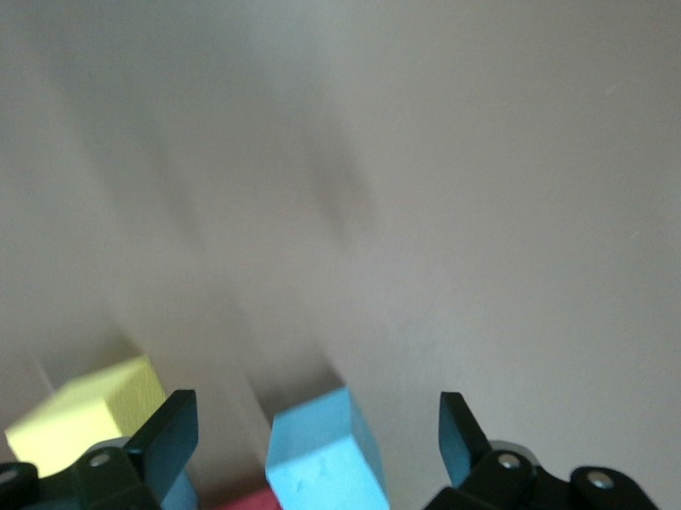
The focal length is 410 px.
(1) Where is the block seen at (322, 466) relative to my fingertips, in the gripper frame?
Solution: 0.1 inches to the left / 2.5 inches down / 2.6 inches forward.
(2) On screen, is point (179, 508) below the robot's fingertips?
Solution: Yep.
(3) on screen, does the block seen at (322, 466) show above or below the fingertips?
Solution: Below.
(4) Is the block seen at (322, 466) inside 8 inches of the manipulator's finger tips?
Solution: Yep.
